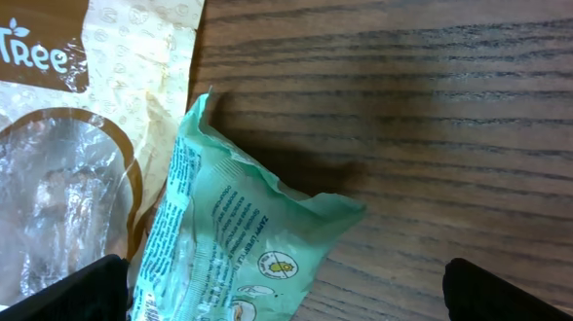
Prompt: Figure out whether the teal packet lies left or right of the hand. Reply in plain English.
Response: Left for the teal packet.

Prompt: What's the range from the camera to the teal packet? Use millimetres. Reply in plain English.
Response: About 99 mm from the camera.

